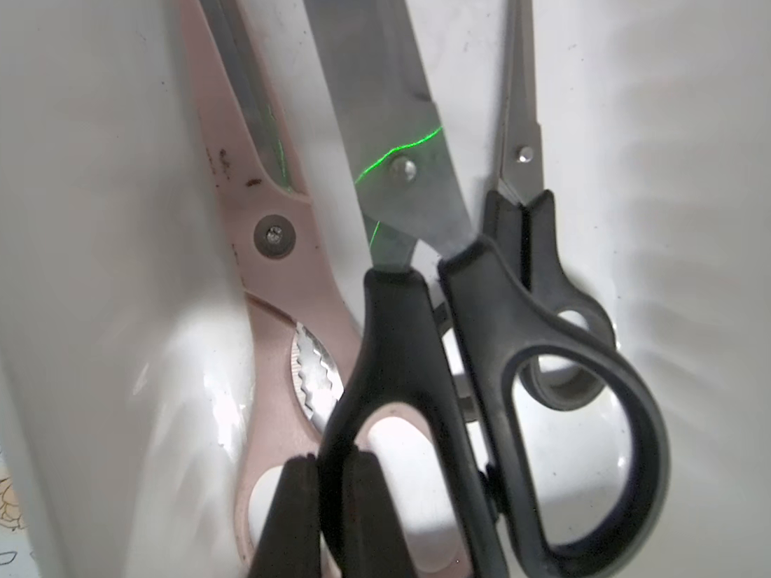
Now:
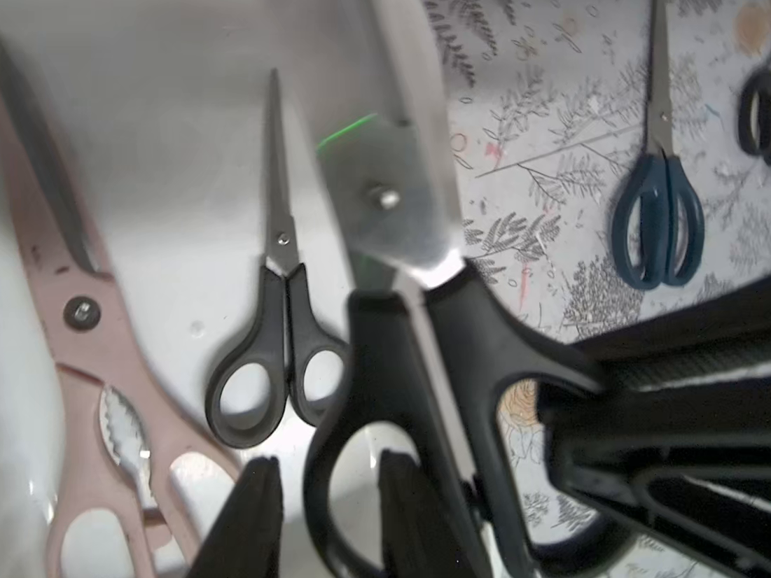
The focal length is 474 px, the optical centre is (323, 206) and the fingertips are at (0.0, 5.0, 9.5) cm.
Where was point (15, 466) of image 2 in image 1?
[205, 402]
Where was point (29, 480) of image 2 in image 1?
[218, 419]
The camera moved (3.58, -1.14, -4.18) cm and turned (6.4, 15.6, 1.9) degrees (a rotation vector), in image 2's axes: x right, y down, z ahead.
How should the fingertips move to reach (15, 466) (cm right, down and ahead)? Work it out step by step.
Match in image 1: (205, 402)
Lens distortion: small, but non-square pixels can throw off triangulation
Estimated depth ≈ 16.2 cm
Right of the camera ≈ -10.6 cm
Down from the camera ≈ 8.3 cm
Offset = (right, down, depth) - fingertips = (-10.6, 8.3, 16.2) - (0.0, 5.0, 9.5) = (-10.6, 3.3, 6.7) cm
Would closing now pinch that exact spot? no
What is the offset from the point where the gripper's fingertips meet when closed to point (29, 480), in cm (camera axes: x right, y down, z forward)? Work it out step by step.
Match in image 1: (218, 419)
Lens distortion: small, but non-square pixels can throw off triangulation
Estimated depth ≈ 16.5 cm
Right of the camera ≈ -10.3 cm
Down from the camera ≈ 9.0 cm
Offset = (right, down, depth) - fingertips = (-10.3, 9.0, 16.5) - (0.0, 5.0, 9.5) = (-10.3, 4.0, 7.0) cm
Would closing now pinch that exact spot? no
